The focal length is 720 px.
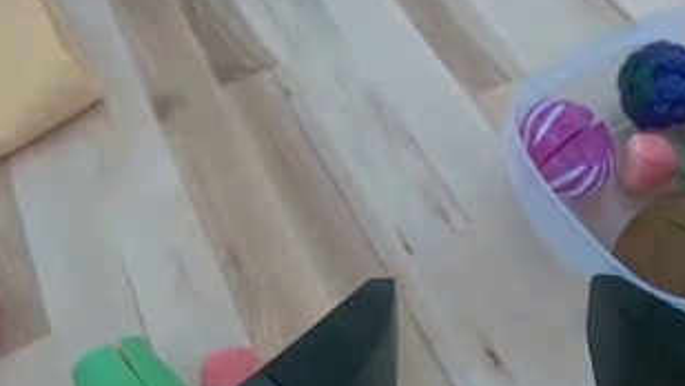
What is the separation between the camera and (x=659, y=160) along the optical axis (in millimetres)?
367

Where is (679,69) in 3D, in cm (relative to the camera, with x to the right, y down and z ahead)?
(18.2, -6.7, 37.0)

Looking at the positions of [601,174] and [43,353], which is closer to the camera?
[601,174]

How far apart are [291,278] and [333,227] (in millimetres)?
37

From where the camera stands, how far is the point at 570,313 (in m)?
0.356

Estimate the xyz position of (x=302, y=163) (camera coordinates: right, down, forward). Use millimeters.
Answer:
(-22, -18, 427)

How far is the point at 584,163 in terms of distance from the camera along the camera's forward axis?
0.350m

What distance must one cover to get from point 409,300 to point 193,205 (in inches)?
5.33

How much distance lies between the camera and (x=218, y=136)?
44.4 cm

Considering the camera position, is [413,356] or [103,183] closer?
[413,356]

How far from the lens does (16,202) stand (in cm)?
43.3

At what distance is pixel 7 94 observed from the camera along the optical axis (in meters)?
0.457

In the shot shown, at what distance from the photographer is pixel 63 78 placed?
0.452 metres

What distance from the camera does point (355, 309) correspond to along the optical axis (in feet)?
0.307

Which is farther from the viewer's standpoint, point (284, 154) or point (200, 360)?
point (284, 154)

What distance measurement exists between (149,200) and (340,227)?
0.364 ft

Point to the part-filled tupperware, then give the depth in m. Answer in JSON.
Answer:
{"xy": [568, 229], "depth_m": 0.329}

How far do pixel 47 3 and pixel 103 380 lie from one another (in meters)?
0.297
